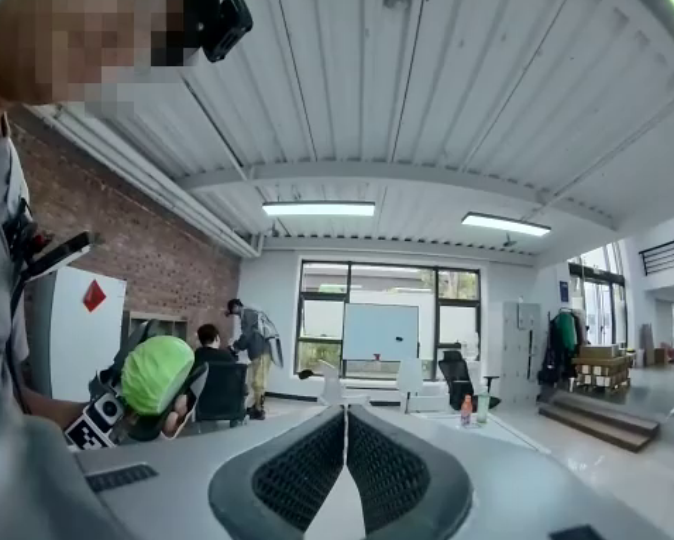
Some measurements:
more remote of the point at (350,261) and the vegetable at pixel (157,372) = the point at (350,261)
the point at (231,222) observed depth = 3.36 metres
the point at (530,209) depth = 2.16 metres
